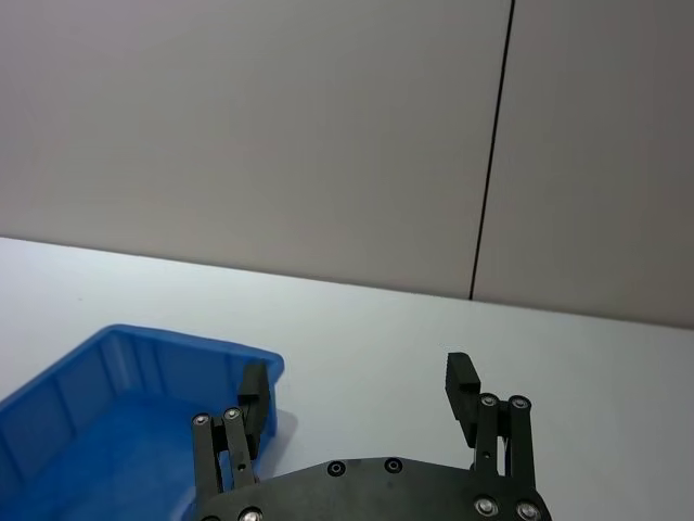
**What's the length of the vector from the point at x=609, y=483 to the box seen at x=118, y=414?**
Close to 16.5 in.

**From where the camera stands, is the point at x=155, y=205 or the box seen at x=118, y=414 closer?**
The box seen at x=118, y=414.

**The point at x=519, y=430 nearer to the lens than the point at x=259, y=98?**
Yes.

**which of the point at x=609, y=483 and the point at x=497, y=276 does the camera see from farther away**
The point at x=497, y=276 is deeper.

